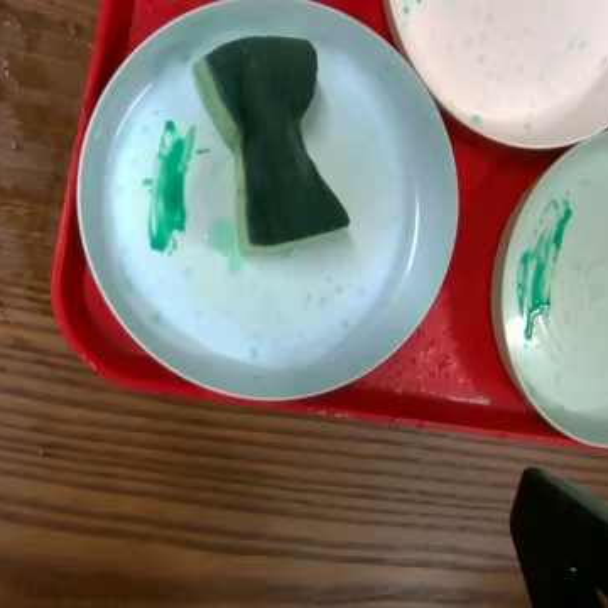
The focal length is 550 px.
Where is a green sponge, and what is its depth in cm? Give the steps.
Position in the image: (257, 75)
Edge pixels: (248, 37), (303, 244)
Size in pixels = √((303 − 248)² + (244 − 37)²) = 214 px
Physical size ≈ 9.0 cm
Depth = focal length × physical size ÷ size in pixels = 550 × 9.0 ÷ 214 = 23.1 cm
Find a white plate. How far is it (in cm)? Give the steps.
Position in the image: (271, 330)
Edge pixels: (78, 200), (456, 200)
Size in pixels = 456 − 78 = 378 px
Physical size ≈ 18.2 cm
Depth = focal length × physical size ÷ size in pixels = 550 × 18.2 ÷ 378 = 26.5 cm
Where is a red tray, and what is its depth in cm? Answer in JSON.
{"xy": [439, 387], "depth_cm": 30.7}
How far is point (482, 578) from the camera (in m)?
0.326
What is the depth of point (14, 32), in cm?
23.8
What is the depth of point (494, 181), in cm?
30.4
